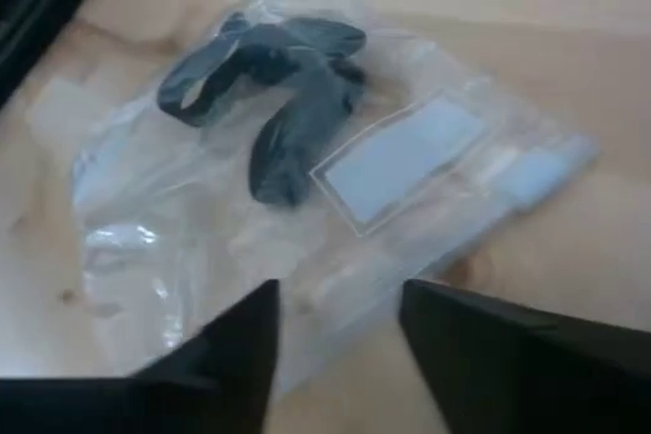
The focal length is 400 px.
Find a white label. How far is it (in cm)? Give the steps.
Position in the image: (385, 166)
Opposite edges: (341, 200), (465, 109)
Apparent span = √((465 − 341)² + (200 − 109)²) = 154 px
Physical span ≈ 4.8 cm
Distance = focal length × physical span / apparent span = 400 × 4.8 / 154 = 12.5 cm
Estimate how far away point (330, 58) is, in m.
0.147
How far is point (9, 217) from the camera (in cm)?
25.9
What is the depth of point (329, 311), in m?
0.120
